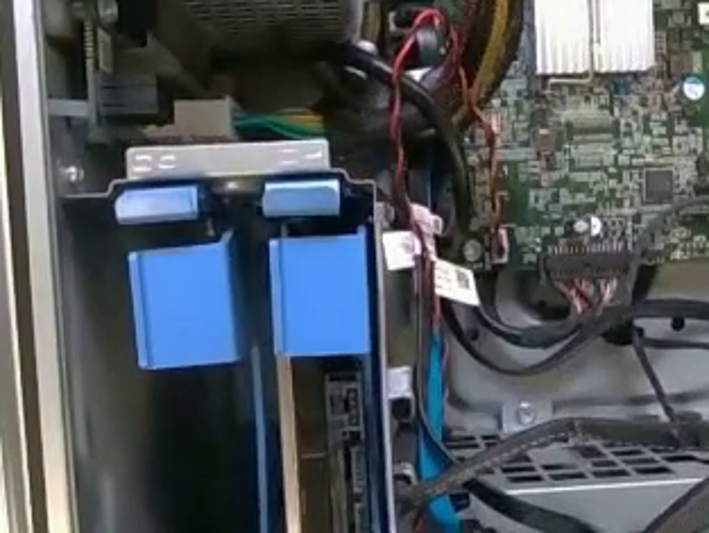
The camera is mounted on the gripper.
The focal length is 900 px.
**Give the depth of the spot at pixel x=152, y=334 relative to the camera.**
Roughly 19.7 cm from the viewpoint.

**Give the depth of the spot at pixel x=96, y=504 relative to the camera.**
Roughly 21.1 cm from the viewpoint.

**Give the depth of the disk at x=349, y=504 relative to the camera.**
Roughly 20.3 cm from the viewpoint.

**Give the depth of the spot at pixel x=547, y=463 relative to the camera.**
Roughly 28.6 cm from the viewpoint.

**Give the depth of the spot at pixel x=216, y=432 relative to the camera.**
Roughly 33.2 cm from the viewpoint.

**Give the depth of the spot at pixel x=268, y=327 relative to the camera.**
Roughly 21.3 cm from the viewpoint.

